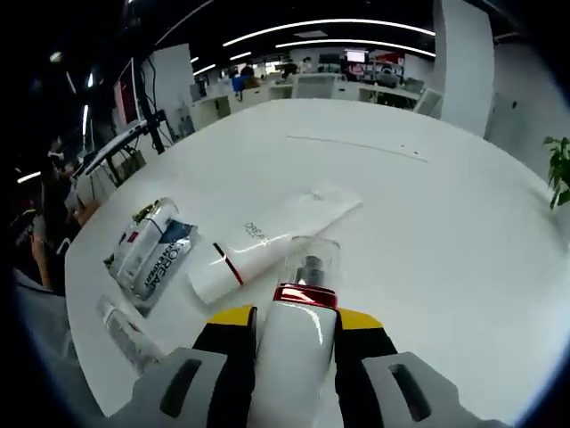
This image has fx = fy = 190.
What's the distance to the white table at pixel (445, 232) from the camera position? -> 166 millimeters
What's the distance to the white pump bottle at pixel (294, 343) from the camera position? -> 74 millimeters
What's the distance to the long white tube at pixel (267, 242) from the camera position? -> 144 millimeters
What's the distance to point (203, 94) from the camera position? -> 2884 millimeters
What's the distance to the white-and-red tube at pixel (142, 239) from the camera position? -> 154 millimeters
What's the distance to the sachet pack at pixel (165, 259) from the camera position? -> 165 millimeters
